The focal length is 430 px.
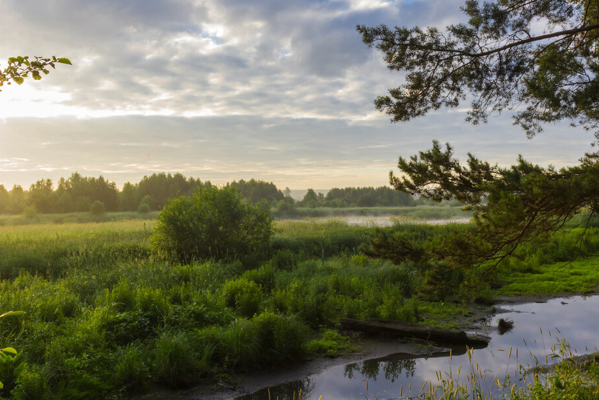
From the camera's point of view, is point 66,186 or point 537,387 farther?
point 66,186

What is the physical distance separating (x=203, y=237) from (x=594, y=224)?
3067 centimetres

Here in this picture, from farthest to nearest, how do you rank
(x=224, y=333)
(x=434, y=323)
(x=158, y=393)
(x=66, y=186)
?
(x=66, y=186), (x=434, y=323), (x=224, y=333), (x=158, y=393)

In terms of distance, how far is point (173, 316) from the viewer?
28.5ft

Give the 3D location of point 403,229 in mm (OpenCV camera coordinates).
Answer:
(5425, 1535, 22513)

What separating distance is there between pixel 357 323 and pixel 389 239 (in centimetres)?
289

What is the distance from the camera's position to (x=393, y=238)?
749 cm

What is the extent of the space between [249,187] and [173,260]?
63254 millimetres

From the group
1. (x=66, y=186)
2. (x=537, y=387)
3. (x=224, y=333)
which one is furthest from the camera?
(x=66, y=186)

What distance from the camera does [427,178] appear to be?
675 centimetres

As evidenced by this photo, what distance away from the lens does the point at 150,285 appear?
426 inches

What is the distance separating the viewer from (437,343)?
29.2 ft

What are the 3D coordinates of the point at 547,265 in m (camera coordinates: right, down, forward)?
(10.42, 2.72, 18.17)

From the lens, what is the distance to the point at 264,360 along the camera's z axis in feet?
25.8

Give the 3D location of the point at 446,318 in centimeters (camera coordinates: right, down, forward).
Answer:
(362, 291, 1073)

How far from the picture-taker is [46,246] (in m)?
17.1

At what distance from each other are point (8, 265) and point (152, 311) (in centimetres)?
898

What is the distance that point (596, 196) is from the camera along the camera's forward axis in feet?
19.0

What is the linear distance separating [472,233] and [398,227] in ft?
56.3

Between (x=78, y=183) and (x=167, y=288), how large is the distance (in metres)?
58.3

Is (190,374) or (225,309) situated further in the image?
(225,309)

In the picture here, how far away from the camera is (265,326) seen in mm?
8087

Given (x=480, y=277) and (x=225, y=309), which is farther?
(x=225, y=309)
